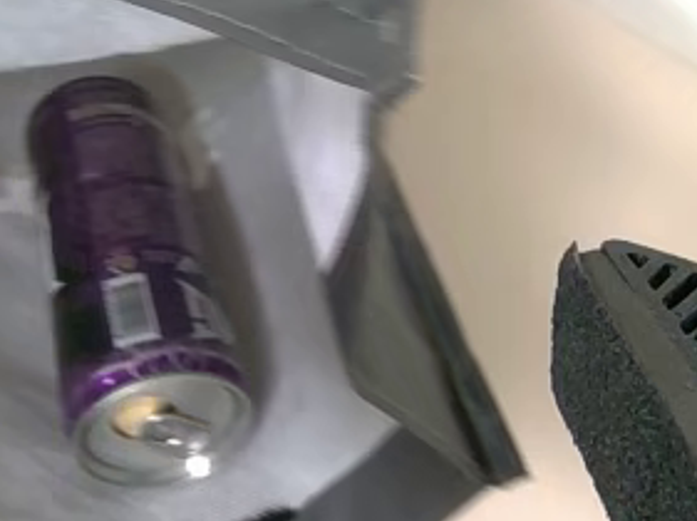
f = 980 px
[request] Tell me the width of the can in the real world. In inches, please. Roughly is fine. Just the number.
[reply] 2
